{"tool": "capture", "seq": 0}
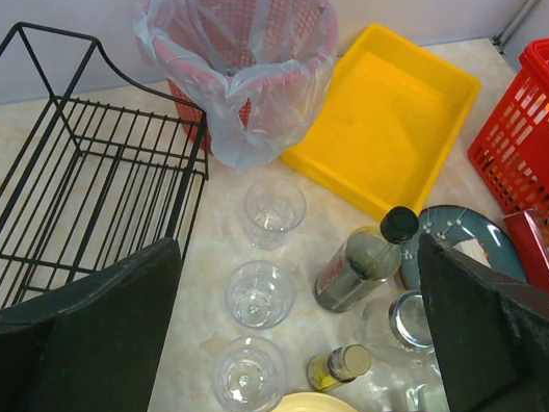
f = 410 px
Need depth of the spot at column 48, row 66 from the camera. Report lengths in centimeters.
Estimated at 64.3 cm.

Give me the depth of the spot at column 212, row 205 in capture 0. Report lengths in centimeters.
It's 62.9 cm away.

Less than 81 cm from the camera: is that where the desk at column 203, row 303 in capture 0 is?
Yes.

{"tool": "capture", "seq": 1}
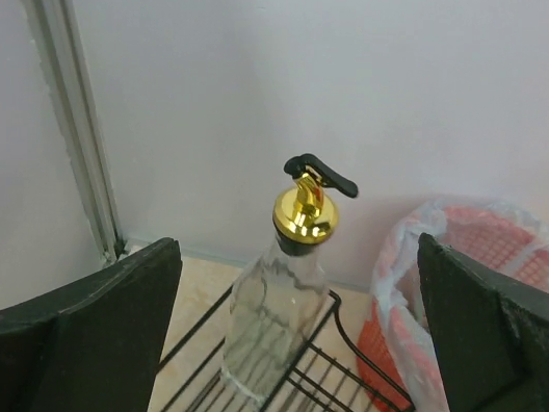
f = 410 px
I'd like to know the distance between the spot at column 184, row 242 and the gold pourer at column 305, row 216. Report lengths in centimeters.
Somewhere around 48.5 cm.

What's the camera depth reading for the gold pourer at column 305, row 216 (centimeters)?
The camera is 21.0 cm from the gold pourer at column 305, row 216.

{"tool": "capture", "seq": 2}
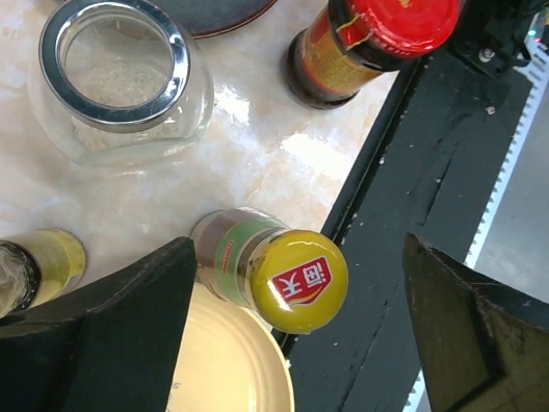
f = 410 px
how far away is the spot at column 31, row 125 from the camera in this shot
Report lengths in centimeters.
The spot at column 31, row 125 sits about 28.1 cm away.

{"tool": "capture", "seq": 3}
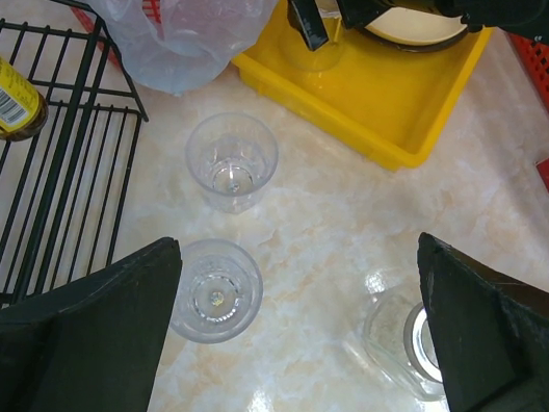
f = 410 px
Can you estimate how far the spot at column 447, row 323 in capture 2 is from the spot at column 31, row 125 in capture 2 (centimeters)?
Somewhere around 28.8 cm.

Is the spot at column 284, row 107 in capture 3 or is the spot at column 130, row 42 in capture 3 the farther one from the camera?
I think the spot at column 284, row 107 in capture 3.

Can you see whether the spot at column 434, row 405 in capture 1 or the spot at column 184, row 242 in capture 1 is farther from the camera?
Farther: the spot at column 184, row 242 in capture 1

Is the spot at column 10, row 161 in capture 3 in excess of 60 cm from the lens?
No.

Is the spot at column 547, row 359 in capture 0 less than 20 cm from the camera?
Yes.

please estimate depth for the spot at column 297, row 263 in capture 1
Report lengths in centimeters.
Close to 24.1 cm.

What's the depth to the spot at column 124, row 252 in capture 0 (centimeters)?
About 57.6 cm.

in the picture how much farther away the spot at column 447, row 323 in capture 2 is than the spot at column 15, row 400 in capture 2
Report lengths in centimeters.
It's 3.9 cm farther away.

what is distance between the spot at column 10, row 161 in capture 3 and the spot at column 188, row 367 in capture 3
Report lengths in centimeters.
Around 28.3 cm.

